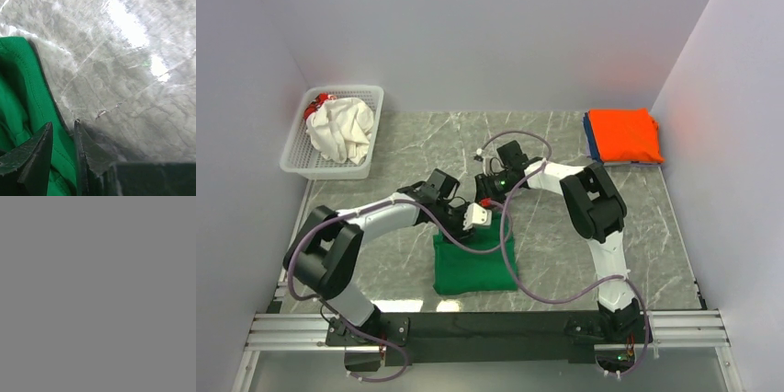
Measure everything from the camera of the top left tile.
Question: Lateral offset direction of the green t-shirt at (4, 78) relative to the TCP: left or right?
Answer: Left.

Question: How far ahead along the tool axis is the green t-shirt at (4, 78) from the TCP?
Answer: 2.2 inches.

